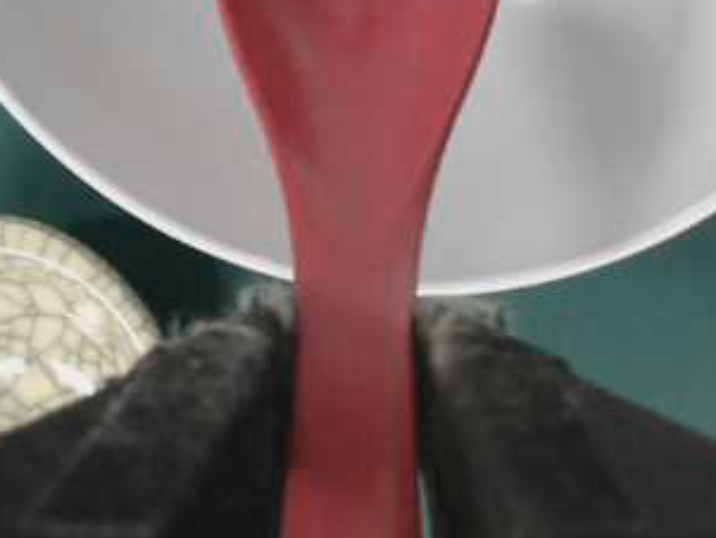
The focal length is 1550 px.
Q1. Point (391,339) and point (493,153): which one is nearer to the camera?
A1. Point (391,339)

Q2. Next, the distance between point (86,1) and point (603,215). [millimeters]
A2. 84 mm

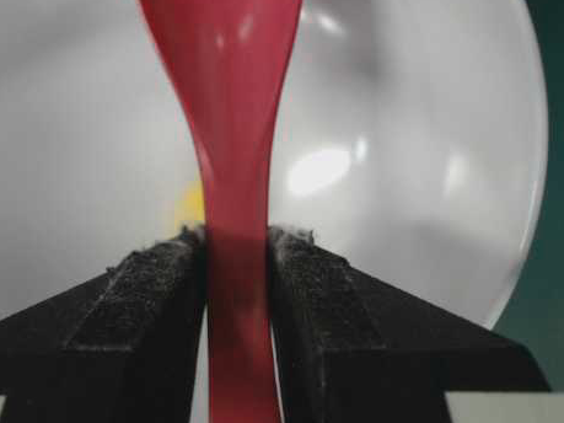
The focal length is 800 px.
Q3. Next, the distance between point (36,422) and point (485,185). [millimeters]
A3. 139 mm

